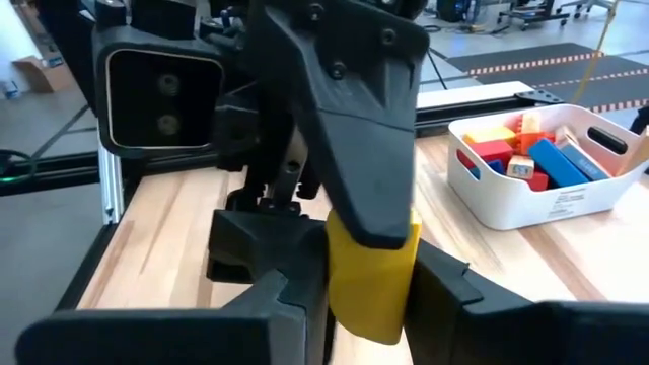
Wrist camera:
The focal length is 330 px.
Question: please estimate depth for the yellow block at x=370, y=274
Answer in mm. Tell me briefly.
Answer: The yellow block at x=370, y=274 appears at a camera distance of 81 mm.

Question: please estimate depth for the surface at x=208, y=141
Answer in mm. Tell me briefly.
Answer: The surface at x=208, y=141 appears at a camera distance of 150 mm.

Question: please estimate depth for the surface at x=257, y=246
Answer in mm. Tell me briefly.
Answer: The surface at x=257, y=246 appears at a camera distance of 128 mm.

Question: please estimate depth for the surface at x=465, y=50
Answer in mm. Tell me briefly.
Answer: The surface at x=465, y=50 appears at a camera distance of 3717 mm.

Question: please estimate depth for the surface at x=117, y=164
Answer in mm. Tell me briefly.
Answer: The surface at x=117, y=164 appears at a camera distance of 471 mm.

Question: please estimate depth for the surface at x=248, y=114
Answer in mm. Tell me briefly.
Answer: The surface at x=248, y=114 appears at a camera distance of 131 mm.

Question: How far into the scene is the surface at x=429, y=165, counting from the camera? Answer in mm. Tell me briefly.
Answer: From where the picture was taken, the surface at x=429, y=165 is about 504 mm away.

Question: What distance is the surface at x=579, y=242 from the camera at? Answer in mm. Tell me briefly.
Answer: The estimated depth of the surface at x=579, y=242 from the camera is 364 mm.

